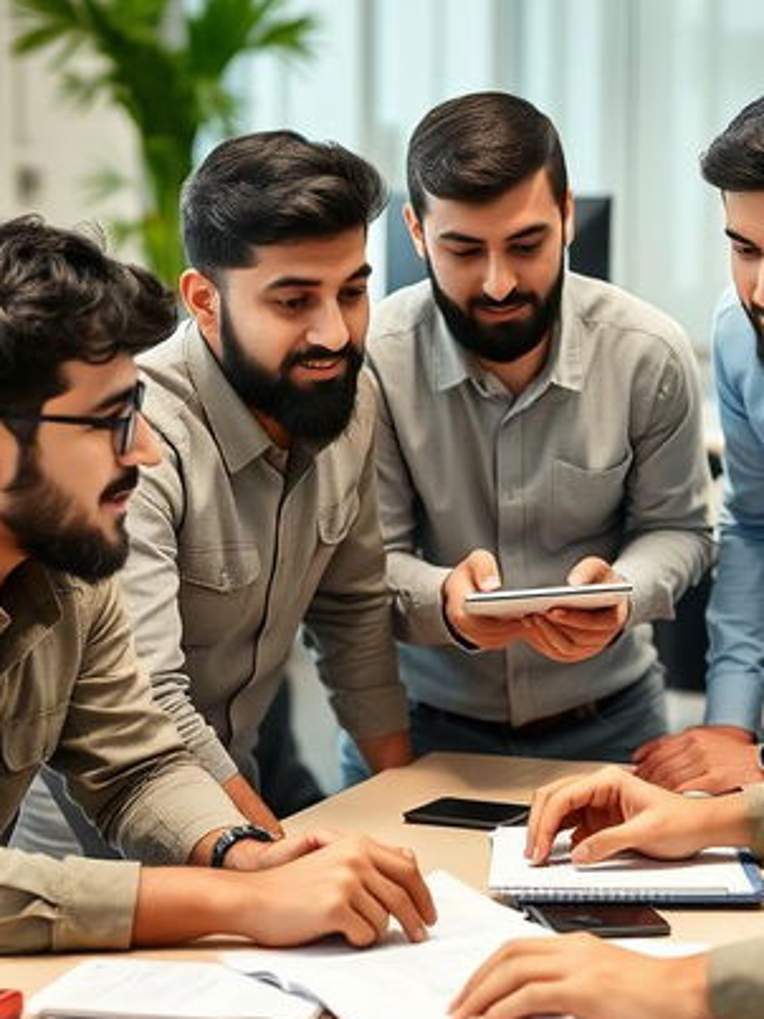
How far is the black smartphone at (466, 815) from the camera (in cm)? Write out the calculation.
Opposite edges: (405, 811), (525, 822)
Physical size parallel to the image plane ~ 13.6 cm
Apparent size = sqrt((525 - 405)**2 + (822 - 811)**2) = 121 px
Focal length ~ 2210 px
Distance = focal length * physical size / apparent size = 2210 * 13.6 / 121 = 248.4 cm
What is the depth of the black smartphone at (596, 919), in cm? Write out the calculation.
Opposite edges: (526, 918), (667, 922)
Physical size parallel to the image plane ~ 13.1 cm
Apparent size = sqrt((667 - 526)**2 + (922 - 918)**2) = 141 px
Distance = focal length * physical size / apparent size = 2210 * 13.1 / 141 = 205.3 cm
